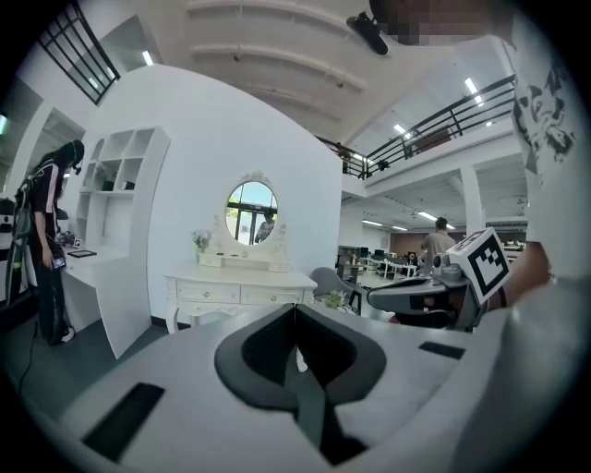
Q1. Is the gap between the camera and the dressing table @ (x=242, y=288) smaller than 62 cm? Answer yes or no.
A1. no

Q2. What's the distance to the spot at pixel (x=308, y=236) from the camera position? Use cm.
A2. ~138.8 cm

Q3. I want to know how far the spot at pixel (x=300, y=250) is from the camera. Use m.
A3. ~1.360 m

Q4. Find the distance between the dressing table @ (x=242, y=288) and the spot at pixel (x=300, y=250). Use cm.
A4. ~69.9 cm

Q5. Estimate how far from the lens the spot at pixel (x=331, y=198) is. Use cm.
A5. ~147.7 cm

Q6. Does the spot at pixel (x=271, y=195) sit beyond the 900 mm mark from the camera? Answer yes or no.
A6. yes

